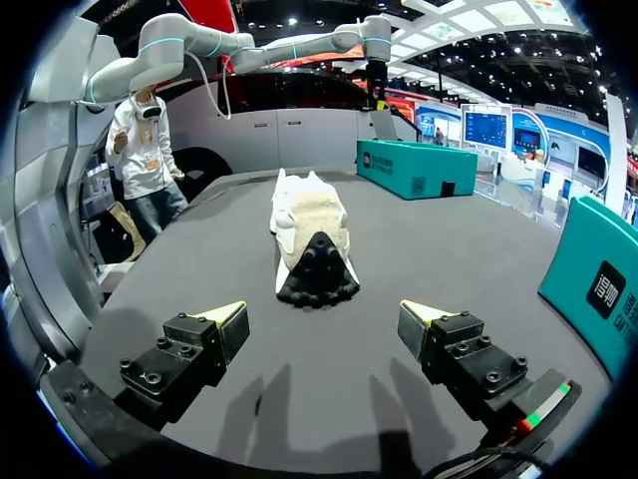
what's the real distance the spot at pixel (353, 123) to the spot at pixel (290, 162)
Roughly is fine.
Approximately 99 cm.
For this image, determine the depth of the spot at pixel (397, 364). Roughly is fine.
I'd say 14 cm.
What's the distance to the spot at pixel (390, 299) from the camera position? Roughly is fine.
The spot at pixel (390, 299) sits about 22 cm away.
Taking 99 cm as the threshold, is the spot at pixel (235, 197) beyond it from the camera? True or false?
false
